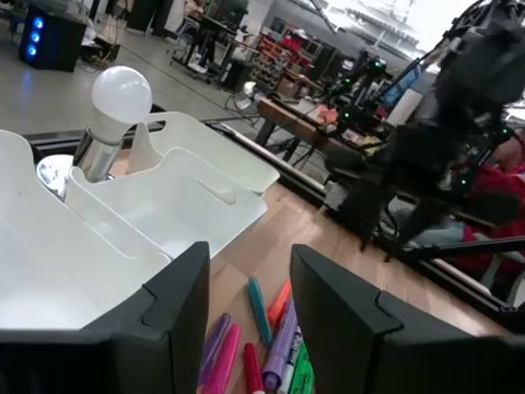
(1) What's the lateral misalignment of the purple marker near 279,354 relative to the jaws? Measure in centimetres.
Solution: 3.8 cm right
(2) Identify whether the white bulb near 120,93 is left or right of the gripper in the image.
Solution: left
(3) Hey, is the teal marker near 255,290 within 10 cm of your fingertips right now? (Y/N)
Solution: N
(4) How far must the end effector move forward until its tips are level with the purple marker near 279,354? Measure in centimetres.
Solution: 15.6 cm
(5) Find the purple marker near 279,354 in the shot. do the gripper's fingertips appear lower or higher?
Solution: higher
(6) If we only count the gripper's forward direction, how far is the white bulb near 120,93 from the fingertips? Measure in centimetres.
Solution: 24.9 cm
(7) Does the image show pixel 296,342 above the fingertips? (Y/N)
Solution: N
